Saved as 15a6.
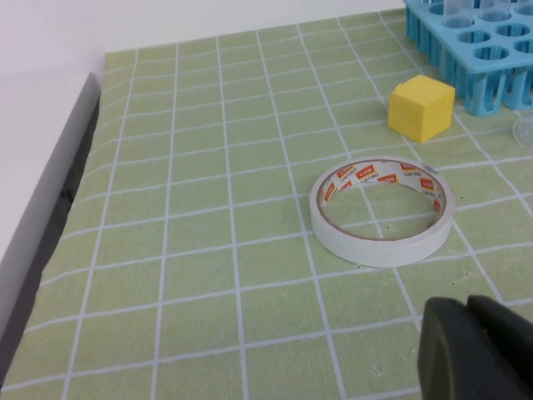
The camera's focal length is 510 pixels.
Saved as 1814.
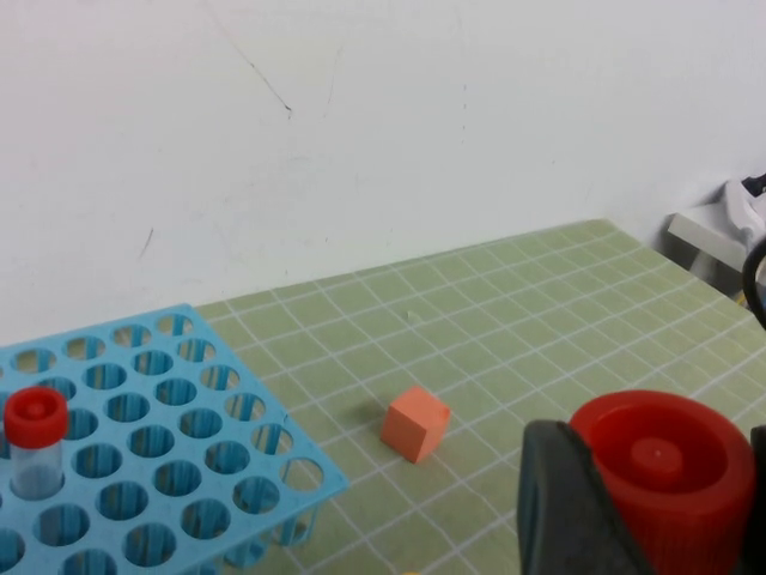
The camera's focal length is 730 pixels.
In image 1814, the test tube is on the left.
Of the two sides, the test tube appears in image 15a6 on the right.
